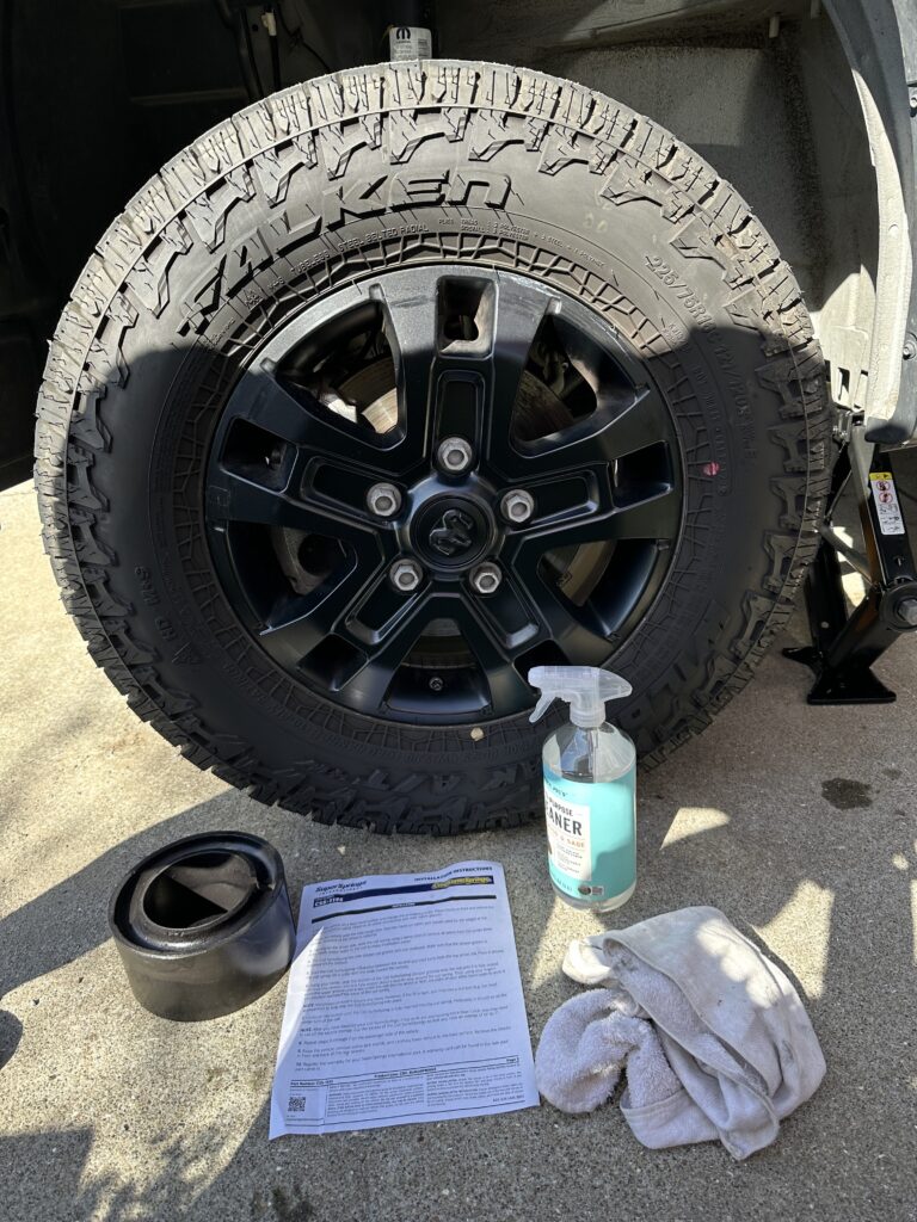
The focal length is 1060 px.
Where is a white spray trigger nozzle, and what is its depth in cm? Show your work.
Pixel: (577, 691)
Edges: (530, 684), (628, 695)
Size in the image = sqrt((628 - 530)^2 + (695 - 684)^2) = 99 px
Real size: about 9.7 cm
Depth = focal length * real size / size in the image = 1060 * 9.7 / 99 = 103.9 cm
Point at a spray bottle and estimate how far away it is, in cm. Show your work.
Pixel: (588, 788)
Edges: (577, 666), (599, 911)
Size in the image = sqrt((599 - 577)^2 + (911 - 666)^2) = 246 px
Real size: about 24.3 cm
Depth = focal length * real size / size in the image = 1060 * 24.3 / 246 = 104.7 cm
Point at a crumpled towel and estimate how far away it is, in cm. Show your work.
Pixel: (682, 1035)
Edges: (565, 1004), (824, 1072)
Size in the image = sqrt((824 - 565)^2 + (1072 - 1004)^2) = 268 px
Real size: about 23.0 cm
Depth = focal length * real size / size in the image = 1060 * 23.0 / 268 = 91.0 cm
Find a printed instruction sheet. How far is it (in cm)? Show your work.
Pixel: (402, 1004)
Edges: (319, 1130), (496, 864)
Size in the image = sqrt((496 - 319)^2 + (1130 - 864)^2) = 320 px
Real size: about 29.9 cm
Depth = focal length * real size / size in the image = 1060 * 29.9 / 320 = 99.0 cm
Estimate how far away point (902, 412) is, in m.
1.069
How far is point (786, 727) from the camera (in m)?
1.368
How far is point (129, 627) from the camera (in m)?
1.074
